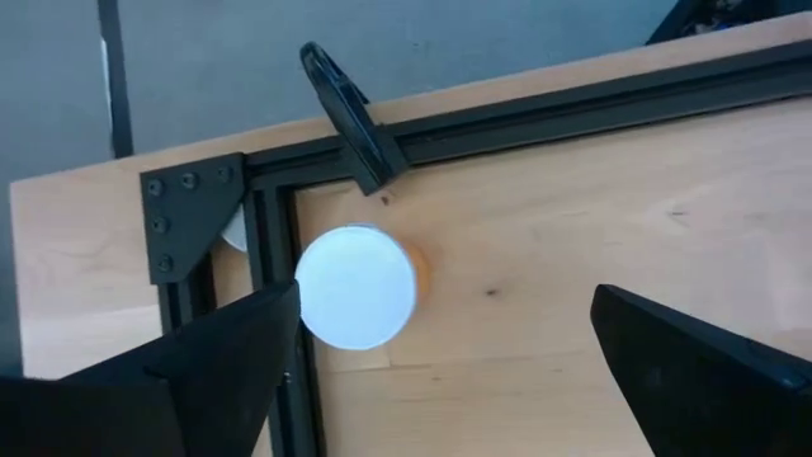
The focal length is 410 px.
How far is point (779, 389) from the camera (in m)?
0.059
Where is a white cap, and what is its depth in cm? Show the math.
Location: (357, 274)
Edges: (348, 226), (367, 348)
Apparent span = sqrt((367 - 348)^2 + (348 - 226)^2) = 123 px
Actual span ≈ 4.5 cm
Distance from the camera = focal length * actual span / apparent span = 410 * 4.5 / 123 = 15.0 cm
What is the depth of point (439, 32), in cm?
84.2
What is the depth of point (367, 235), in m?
0.150
